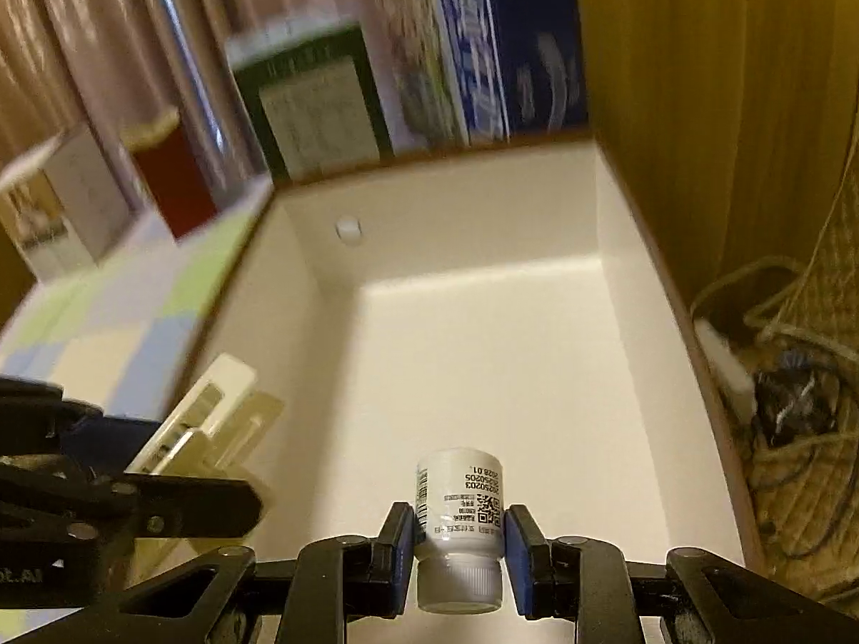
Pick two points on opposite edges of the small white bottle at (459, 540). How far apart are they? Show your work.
True size ≈ 4.2 cm
Opposite edges: (459, 448), (459, 615)
Apparent size = 615 - 448 = 167 px
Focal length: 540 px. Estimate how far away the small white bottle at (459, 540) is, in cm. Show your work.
Depth = focal length × true size / apparent size = 540 × 4.2 / 167 = 13.6 cm
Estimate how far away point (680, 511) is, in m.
0.237
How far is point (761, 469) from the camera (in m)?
0.611
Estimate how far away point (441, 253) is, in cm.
41.5
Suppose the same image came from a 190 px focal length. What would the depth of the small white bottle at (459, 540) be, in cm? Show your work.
Depth = focal length × true size / apparent size = 190 × 4.2 / 167 = 4.8 cm
